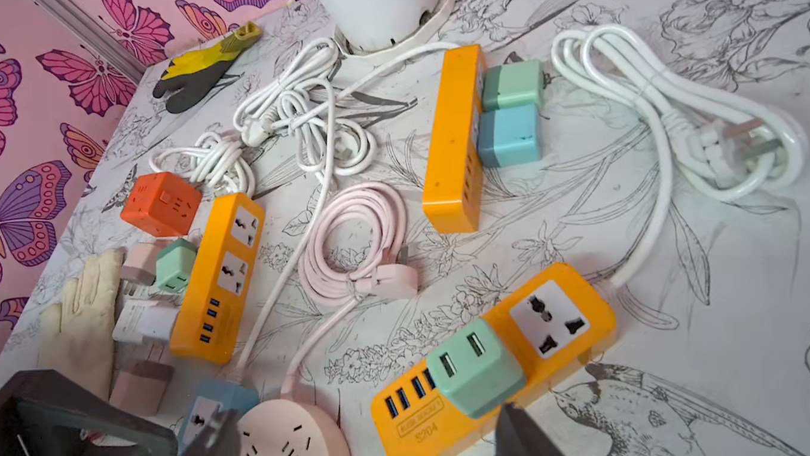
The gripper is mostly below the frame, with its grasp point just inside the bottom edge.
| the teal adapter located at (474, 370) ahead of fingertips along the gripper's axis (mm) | 87 |
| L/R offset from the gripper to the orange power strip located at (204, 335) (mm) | 150 left |
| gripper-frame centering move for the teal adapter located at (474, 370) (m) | 0.054 right; 0.075 down |
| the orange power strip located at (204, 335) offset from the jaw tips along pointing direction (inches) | 8.5 |
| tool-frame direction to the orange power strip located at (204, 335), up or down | down |
